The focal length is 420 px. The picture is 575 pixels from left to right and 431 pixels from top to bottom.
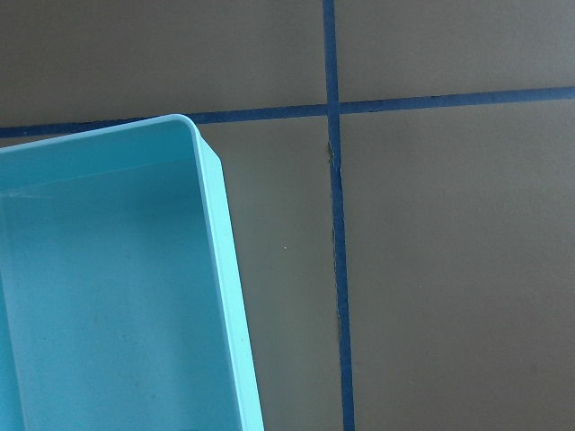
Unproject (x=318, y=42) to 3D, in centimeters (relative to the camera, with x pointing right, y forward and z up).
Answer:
(2.7, 37.2, 15.4)

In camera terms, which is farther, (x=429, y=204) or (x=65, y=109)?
(x=65, y=109)

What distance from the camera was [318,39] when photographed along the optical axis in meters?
0.372

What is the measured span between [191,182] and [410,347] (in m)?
0.243

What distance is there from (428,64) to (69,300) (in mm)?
389

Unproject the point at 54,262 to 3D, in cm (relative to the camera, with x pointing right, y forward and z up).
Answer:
(-21.8, 38.6, -4.5)

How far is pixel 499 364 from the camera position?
0.360 m

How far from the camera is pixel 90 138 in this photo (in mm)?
283

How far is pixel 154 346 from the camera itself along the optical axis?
0.378 metres

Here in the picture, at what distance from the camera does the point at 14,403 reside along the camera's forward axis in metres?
0.380

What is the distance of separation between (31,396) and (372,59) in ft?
1.444

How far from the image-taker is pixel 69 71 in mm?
388

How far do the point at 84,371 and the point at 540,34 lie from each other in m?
0.507

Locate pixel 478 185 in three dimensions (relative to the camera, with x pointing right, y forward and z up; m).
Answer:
(0.165, 0.362, 0.025)

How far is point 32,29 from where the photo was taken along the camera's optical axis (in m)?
0.391

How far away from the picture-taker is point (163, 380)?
0.378 metres

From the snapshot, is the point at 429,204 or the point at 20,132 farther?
the point at 20,132

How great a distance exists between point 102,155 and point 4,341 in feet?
0.681

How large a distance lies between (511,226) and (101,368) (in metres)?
0.390

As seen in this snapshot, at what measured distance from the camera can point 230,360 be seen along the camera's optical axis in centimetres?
27.5
